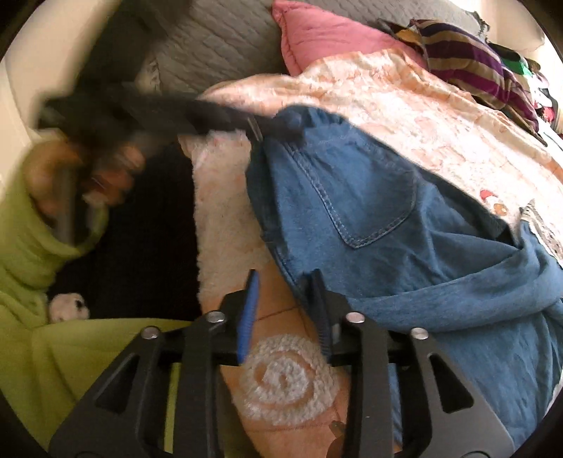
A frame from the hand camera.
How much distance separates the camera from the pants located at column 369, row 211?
0.159 meters, roughly.
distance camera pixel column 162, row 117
Roughly 0.070 meters from the viewpoint.
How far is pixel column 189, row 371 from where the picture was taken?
Around 0.049 meters.
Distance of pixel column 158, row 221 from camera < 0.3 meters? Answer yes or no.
Yes.
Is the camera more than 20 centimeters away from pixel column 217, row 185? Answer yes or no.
Yes.
